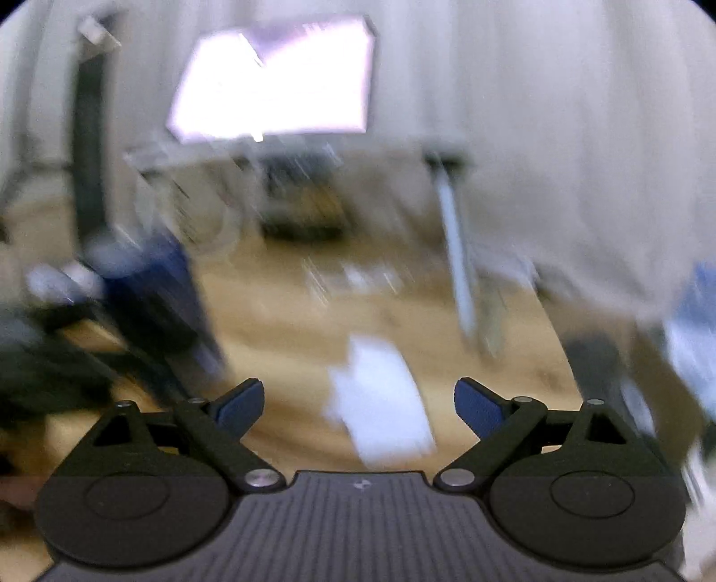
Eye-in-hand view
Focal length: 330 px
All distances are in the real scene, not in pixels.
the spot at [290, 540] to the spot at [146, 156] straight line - 453 millimeters.
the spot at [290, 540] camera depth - 38 millimeters.
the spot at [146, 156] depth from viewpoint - 331 millimeters.
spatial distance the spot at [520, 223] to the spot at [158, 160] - 603 millimeters.
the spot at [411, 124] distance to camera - 555 millimeters.
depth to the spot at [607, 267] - 512 millimeters.
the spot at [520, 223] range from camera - 566 millimeters.
